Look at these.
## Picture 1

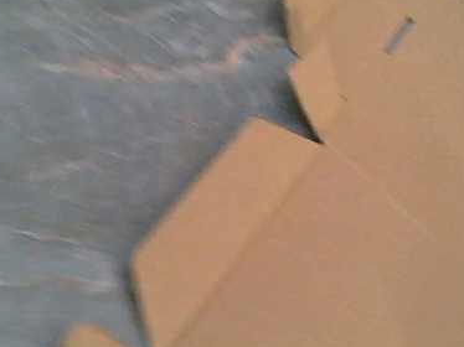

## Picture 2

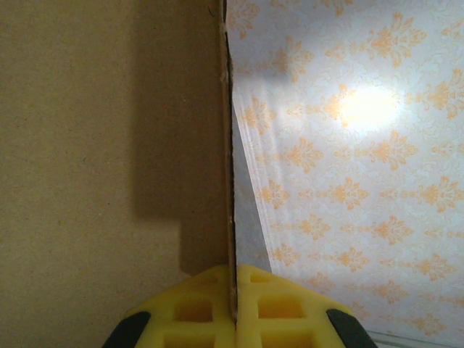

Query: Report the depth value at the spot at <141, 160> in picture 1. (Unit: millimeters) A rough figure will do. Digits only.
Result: 222
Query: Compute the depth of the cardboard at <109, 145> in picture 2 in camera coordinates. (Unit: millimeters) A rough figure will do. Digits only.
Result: 101
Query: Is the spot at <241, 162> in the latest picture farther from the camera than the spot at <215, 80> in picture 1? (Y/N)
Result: Y.
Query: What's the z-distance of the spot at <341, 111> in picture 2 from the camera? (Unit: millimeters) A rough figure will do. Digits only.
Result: 391
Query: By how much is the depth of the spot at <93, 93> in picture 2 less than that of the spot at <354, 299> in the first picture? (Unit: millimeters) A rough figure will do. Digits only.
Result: 138
